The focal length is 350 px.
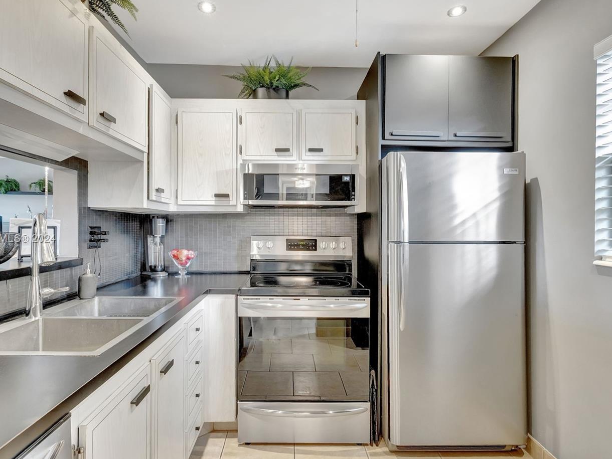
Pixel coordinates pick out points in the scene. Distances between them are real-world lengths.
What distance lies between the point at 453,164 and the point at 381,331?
1.03m

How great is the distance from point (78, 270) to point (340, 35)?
215 centimetres

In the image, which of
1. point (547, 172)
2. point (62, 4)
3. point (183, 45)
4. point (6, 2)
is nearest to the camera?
point (6, 2)

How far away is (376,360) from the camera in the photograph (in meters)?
2.10

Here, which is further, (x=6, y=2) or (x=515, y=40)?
(x=515, y=40)

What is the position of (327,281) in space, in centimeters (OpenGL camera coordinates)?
(16, -38, -257)

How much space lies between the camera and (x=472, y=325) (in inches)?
77.3

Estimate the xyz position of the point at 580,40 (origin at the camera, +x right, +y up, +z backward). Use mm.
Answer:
(1294, 887, -1716)

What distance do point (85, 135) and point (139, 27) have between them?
118cm

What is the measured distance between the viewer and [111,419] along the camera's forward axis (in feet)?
3.13

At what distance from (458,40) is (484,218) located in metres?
1.32

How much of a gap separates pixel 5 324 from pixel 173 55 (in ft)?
6.87

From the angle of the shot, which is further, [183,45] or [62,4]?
[183,45]

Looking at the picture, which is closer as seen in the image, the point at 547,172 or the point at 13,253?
the point at 13,253

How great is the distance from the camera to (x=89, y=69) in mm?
1413

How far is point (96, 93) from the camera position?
146cm

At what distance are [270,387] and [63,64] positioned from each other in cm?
186

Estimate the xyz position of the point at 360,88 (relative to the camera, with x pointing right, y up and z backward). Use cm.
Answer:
(40, 105, -265)

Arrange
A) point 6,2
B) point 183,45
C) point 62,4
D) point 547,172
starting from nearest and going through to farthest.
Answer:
1. point 6,2
2. point 62,4
3. point 547,172
4. point 183,45

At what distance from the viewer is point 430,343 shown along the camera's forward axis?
1.95 m

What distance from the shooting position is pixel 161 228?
8.73 feet

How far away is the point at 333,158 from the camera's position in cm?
246

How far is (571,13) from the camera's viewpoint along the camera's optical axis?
5.85 feet
